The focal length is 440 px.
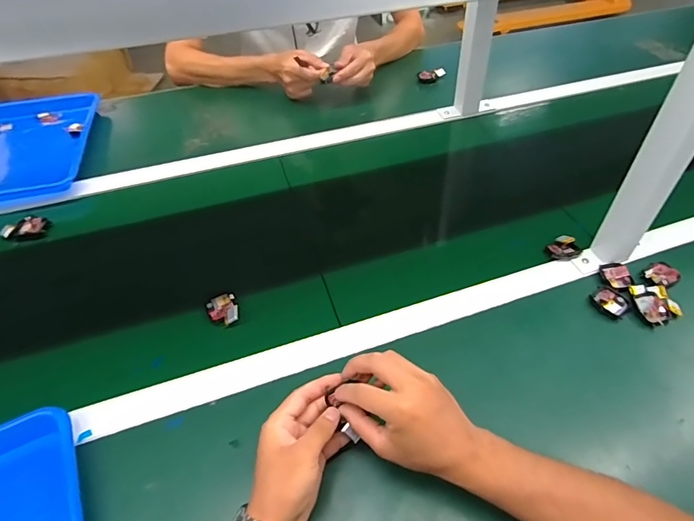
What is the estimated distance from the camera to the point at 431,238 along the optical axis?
121.1 centimetres

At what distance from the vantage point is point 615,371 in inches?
19.26

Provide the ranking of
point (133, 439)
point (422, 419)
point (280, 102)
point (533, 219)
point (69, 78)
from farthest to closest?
point (69, 78) > point (280, 102) > point (533, 219) > point (133, 439) > point (422, 419)

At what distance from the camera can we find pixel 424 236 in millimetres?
1222

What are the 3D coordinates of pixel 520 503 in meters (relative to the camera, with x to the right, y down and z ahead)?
(0.147, 0.206, 0.359)

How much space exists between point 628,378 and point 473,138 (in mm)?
580

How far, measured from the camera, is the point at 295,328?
57.2 cm

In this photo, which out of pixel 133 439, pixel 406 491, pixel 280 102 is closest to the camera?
pixel 406 491

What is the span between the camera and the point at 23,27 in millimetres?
275

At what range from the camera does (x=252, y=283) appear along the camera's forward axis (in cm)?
60.4

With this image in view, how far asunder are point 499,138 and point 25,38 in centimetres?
79.6

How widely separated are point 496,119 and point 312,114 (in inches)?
15.22

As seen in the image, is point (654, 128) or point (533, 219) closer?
point (654, 128)

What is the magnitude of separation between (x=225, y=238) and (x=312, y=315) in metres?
0.158

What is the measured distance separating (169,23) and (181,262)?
346 mm

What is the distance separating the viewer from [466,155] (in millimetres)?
941

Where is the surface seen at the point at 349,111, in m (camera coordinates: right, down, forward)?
(0.009, -0.317, 0.940)

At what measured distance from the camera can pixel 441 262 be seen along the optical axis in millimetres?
774

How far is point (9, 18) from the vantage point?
0.270m

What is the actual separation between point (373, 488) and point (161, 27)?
42.4cm

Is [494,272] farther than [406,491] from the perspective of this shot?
Yes

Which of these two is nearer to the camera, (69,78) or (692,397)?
(692,397)

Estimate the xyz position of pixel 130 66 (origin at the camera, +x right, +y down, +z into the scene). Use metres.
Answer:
(-1.019, -0.921, 2.192)
